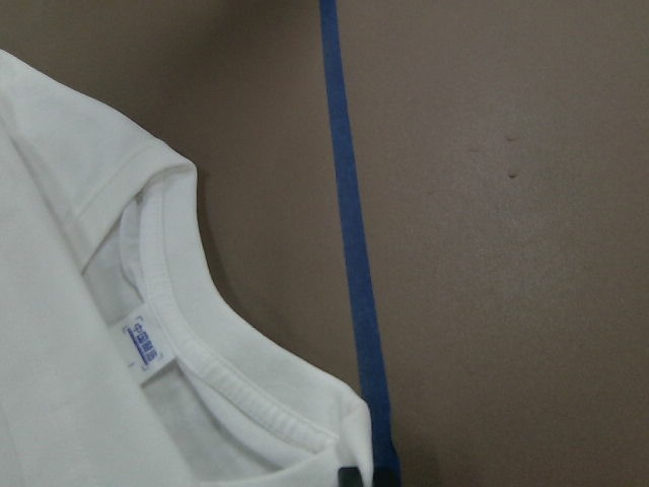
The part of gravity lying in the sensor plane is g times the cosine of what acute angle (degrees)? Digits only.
61
